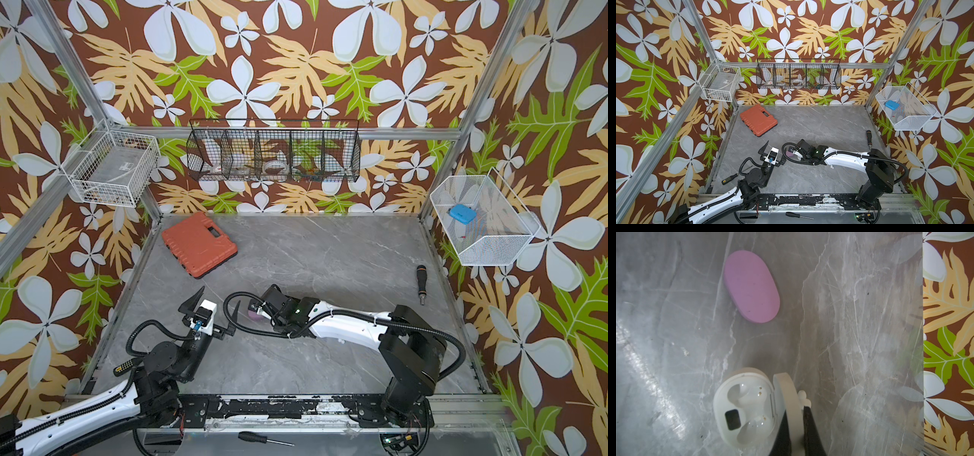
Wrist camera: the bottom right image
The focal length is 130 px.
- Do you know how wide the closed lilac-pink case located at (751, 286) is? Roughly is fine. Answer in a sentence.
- My estimate is 4 centimeters.
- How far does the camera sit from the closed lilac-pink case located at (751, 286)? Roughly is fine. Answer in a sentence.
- The camera is 11 centimeters from the closed lilac-pink case located at (751, 286).
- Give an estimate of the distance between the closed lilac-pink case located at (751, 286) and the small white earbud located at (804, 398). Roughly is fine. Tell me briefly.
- Around 14 centimeters.
